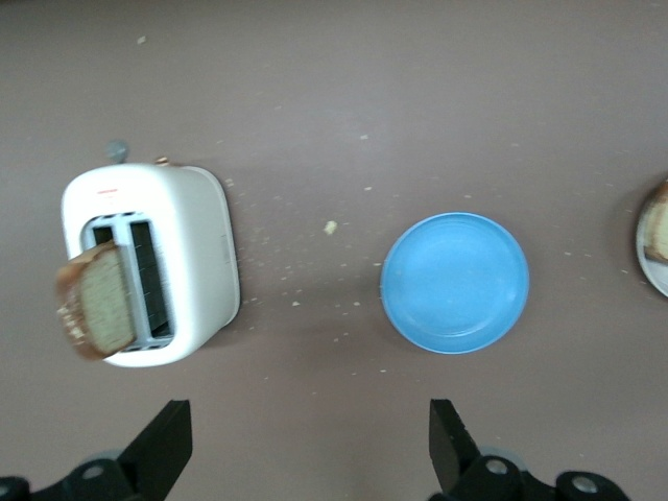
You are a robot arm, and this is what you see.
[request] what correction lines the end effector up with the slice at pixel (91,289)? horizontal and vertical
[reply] The offset is 22.2 centimeters to the left and 1.0 centimeters up.
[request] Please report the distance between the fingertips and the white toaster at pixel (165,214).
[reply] It measures 32.0 centimeters.
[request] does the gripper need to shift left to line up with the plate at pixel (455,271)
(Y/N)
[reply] N
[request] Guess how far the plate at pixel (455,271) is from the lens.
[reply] Looks like 56.8 centimeters.
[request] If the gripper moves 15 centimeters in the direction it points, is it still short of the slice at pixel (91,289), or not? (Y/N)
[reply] Y
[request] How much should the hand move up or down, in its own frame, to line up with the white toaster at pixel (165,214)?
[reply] For the arm to point straight at the white toaster at pixel (165,214), its up/down shift in gripper coordinates is 8.1 centimeters up.
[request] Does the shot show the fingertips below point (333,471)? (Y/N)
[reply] N.
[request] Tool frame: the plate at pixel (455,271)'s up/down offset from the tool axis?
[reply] Nudge it 0.3 centimeters up.
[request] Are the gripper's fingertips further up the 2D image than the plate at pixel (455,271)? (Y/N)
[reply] N.
